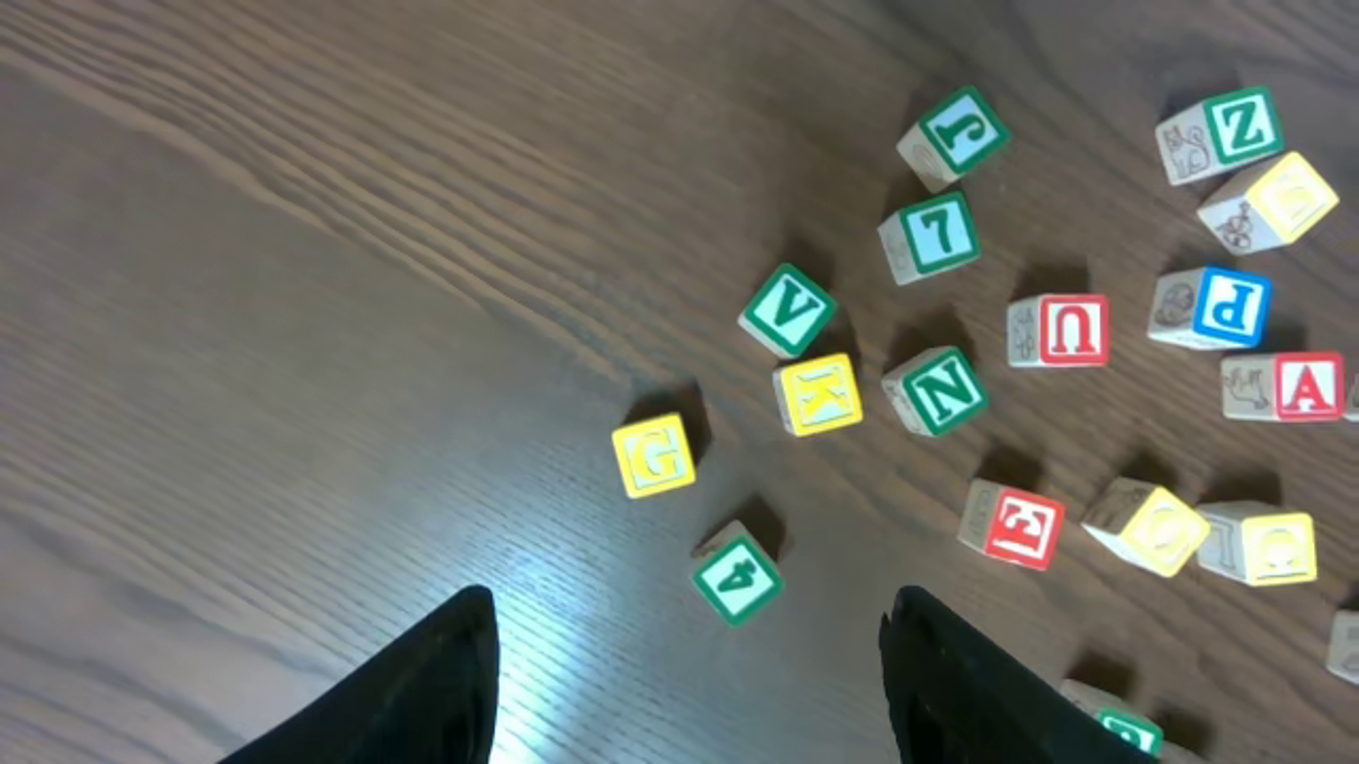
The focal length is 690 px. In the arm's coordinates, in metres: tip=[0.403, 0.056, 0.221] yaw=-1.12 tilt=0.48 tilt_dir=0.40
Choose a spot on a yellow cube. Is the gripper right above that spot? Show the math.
Yellow cube: at (652, 455)
Spot straight below the gripper: (669, 474)
Error right in the picture ≈ -0.007 m
Error up in the picture ≈ 0.009 m
Picture right, in the arm's axes = (cos(yaw), sin(yaw)) = (cos(-1.12), sin(-1.12)) = (0.436, -0.900)
Picture up, in the arm's axes = (-sin(yaw), cos(yaw)) = (0.900, 0.436)
Move = error right · picture right + error up · picture up = -0.007 · (0.436, -0.900) + 0.009 · (0.900, 0.436) = (0.005, 0.010) m
New position = tip + move = (0.403, 0.056) + (0.005, 0.010) = (0.408, 0.066) m
Length of the move = √(0.005² + 0.010²) = 0.011 m
Lined up (within 0.02 m)? 0.011 < 0.02, so yes
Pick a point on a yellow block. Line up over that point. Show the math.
Yellow block: at (1289, 194)
Spot straight below the gripper: (669, 474)
Error right in the picture ≈ 0.266 m
Error up in the picture ≈ 0.123 m
Picture right, in the arm's axes = (cos(yaw), sin(yaw)) = (cos(-1.12), sin(-1.12)) = (0.436, -0.900)
Picture up, in the arm's axes = (-sin(yaw), cos(yaw)) = (0.900, 0.436)
Move = error right · picture right + error up · picture up = 0.266 · (0.436, -0.900) + 0.123 · (0.900, 0.436) = (0.227, -0.186) m
New position = tip + move = (0.403, 0.056) + (0.227, -0.186) = (0.630, -0.130) m
Length of the move = √(0.227² + (-0.186)²) = 0.293 m
Lined up already (within 0.02 m)? 0.293 ≥ 0.02, so no
